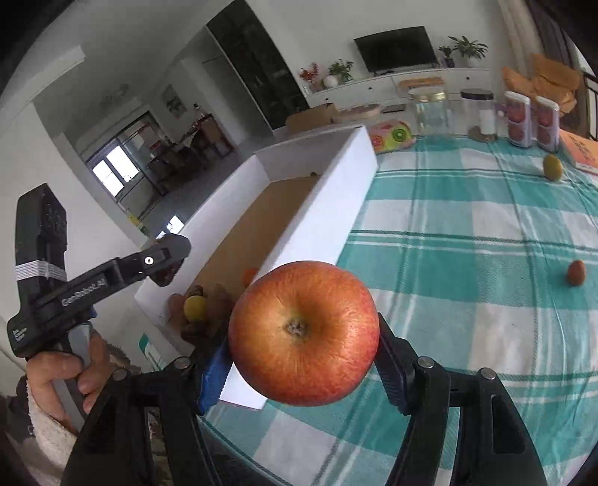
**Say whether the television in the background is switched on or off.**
The television appears to be off, as its screen is dark.

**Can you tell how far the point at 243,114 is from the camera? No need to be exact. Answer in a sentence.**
The camera is separated from the point at 243,114 by 380 centimetres.

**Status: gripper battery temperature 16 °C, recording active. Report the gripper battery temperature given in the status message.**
The gripper battery temperature is 16 °C.

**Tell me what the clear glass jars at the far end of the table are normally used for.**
Glass jars like these are normally used for storing food or other small items.

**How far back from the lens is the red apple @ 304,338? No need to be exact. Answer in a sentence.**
In camera coordinates, the red apple @ 304,338 has a depth of 7 centimetres.

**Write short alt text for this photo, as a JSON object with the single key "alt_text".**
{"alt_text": "A gripper holds a red apple above a table with a green and white checked cloth, beside a white box."}

